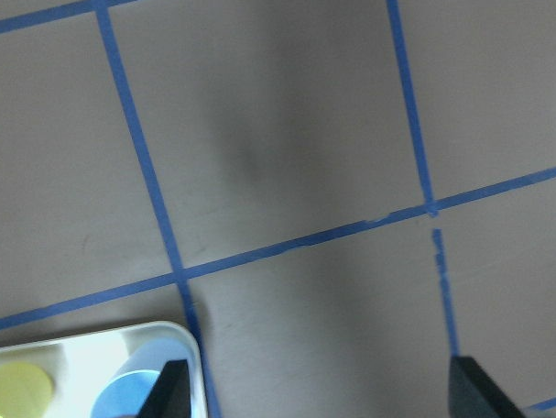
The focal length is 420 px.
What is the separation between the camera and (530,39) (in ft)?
1.282

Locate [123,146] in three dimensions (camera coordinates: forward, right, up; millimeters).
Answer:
(366, -133, 54)

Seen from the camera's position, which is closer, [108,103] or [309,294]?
[108,103]

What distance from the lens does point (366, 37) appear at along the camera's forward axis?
375 mm

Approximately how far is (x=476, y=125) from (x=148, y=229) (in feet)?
1.036

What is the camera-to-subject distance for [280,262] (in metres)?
0.393

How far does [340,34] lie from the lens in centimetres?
37.3

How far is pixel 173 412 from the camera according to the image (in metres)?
0.125

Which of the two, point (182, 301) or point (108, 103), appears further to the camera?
point (182, 301)

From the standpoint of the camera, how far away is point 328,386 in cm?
41.4

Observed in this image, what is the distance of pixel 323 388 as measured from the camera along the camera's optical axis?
0.414 m

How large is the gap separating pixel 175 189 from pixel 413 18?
25.9 cm

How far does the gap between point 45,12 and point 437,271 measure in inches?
16.26

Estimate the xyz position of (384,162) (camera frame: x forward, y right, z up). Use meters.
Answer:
(0.391, 0.098, 0.043)

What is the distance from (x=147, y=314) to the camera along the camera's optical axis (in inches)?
15.23

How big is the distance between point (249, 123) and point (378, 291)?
0.656 feet

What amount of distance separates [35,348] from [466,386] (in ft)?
1.235

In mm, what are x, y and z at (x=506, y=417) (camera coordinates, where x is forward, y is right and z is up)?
(108, 59, -54)

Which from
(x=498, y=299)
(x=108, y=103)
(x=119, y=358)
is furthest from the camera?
(x=498, y=299)

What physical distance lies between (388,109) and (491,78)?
102 millimetres

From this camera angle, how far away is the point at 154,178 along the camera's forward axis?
37.2 centimetres

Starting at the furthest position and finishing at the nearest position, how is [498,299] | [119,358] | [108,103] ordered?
[498,299] > [119,358] > [108,103]
